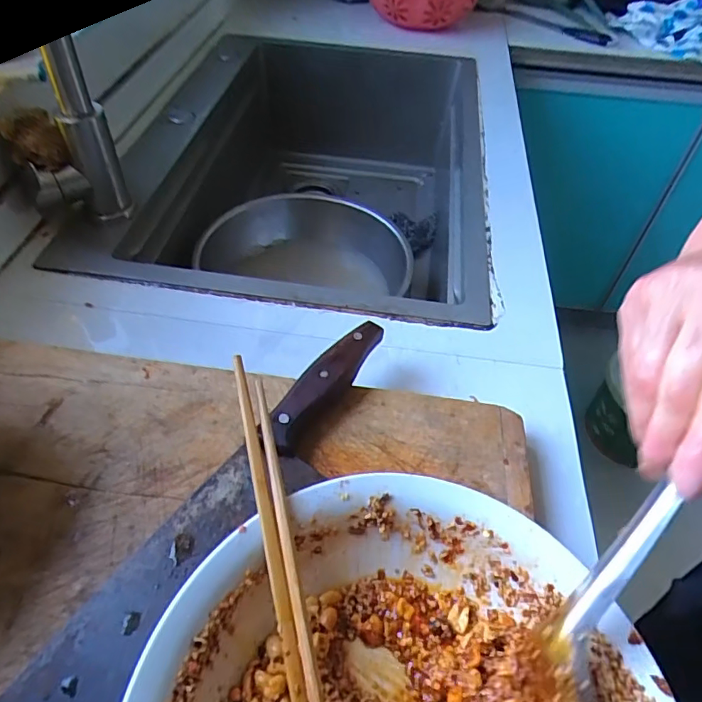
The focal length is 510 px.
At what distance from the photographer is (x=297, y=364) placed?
442 mm

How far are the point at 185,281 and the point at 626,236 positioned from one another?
1212 mm

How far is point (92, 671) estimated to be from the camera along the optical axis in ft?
0.85

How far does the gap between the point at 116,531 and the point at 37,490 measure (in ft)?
0.20

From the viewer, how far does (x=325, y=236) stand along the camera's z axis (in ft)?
2.66

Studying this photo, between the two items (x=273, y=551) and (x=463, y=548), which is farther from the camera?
(x=463, y=548)

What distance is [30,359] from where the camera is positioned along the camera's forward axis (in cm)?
39.0

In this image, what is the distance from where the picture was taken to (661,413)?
0.22 metres

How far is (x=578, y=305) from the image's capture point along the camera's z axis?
1.48 m

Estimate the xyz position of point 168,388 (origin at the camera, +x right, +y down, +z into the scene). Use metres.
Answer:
(-0.136, 0.028, 0.381)

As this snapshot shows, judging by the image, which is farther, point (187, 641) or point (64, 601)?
point (64, 601)

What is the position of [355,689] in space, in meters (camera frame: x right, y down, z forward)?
(0.002, 0.169, 0.255)

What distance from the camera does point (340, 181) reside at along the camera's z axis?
103.5cm

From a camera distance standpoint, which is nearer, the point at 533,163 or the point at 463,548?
the point at 463,548

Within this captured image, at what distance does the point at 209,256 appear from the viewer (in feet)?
2.58

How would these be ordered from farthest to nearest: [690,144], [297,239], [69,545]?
[690,144], [297,239], [69,545]

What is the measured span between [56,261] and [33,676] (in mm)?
382

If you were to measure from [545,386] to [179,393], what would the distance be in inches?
11.68

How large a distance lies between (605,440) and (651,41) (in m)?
0.85

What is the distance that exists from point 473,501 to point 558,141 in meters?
1.09

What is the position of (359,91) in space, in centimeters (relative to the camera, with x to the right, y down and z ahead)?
(1.5, -48.2, 94.6)

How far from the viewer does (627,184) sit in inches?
47.19

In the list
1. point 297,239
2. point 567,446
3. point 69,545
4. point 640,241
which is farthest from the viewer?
point 640,241
